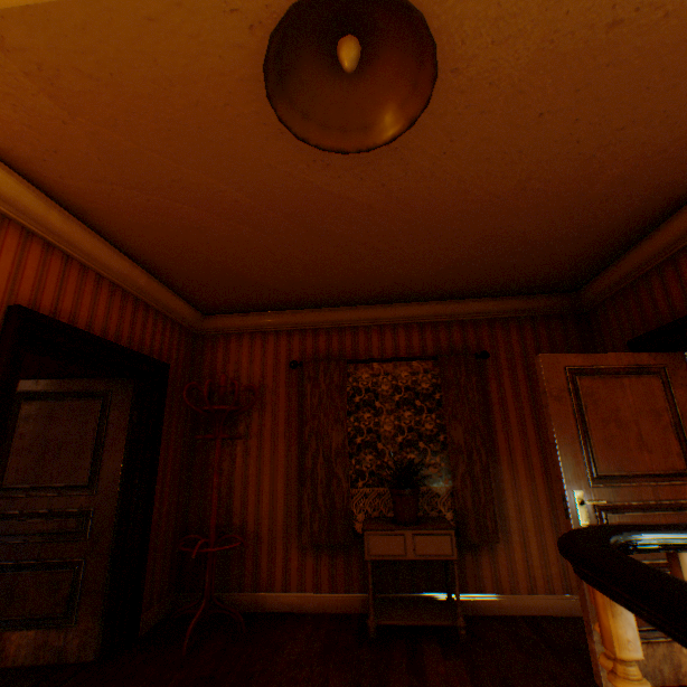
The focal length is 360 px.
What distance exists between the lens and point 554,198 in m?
2.54

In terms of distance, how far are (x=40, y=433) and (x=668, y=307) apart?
220 inches

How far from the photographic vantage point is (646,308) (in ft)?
10.6

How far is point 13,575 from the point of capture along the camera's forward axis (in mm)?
2959

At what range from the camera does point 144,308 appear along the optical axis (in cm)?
350

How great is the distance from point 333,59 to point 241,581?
4.38 meters

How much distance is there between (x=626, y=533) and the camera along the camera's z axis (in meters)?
1.14

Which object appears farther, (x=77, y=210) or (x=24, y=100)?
(x=77, y=210)

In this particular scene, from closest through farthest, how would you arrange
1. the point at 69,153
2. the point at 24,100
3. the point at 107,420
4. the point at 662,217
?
the point at 24,100 < the point at 69,153 < the point at 662,217 < the point at 107,420

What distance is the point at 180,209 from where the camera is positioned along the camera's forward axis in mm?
2544

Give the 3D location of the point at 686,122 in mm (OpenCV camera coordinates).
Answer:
(1885, -1217, 1959)

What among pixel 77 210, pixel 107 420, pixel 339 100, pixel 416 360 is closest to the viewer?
pixel 339 100

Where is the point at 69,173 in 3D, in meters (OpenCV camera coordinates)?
(-1.69, -1.05, 2.19)

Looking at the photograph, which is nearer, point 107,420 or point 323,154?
point 323,154

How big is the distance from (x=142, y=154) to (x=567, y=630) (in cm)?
482

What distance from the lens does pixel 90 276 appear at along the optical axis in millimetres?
2833

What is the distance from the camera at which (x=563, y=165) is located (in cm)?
224

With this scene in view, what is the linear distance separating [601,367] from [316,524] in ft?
9.93

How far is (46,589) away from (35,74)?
3.65 m

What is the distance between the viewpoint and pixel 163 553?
3.62 metres

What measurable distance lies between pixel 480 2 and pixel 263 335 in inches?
144

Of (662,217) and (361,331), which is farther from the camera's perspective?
(361,331)

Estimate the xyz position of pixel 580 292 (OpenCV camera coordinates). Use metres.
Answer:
(2.66, -0.58, 4.03)
